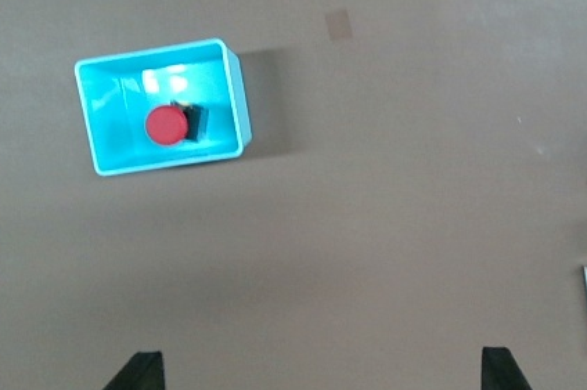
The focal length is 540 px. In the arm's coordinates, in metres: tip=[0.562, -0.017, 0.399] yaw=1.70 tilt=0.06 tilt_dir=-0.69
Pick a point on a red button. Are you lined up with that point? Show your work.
Red button: pixel (166, 122)
Spot straight below the gripper: (368, 168)
Gap right in the picture ≈ -0.180 m
Gap up in the picture ≈ 0.056 m
Picture right, in the arm's axes = (cos(yaw), sin(yaw)) = (cos(1.70), sin(1.70)) = (-0.129, 0.992)
Picture up, in the arm's axes = (-sin(yaw), cos(yaw)) = (-0.992, -0.129)
Move = gap right * picture right + gap up * picture up = -0.180 * (-0.129, 0.992) + 0.056 * (-0.992, -0.129) = (-0.032, -0.186) m
New position = tip + move = (0.562, -0.017) + (-0.032, -0.186) = (0.530, -0.203) m
Distance to move = sqrt((-0.032)^2 + (-0.186)^2) = 0.189 m
Lined up (within 0.02 m)? 0.189 >= 0.02, so no
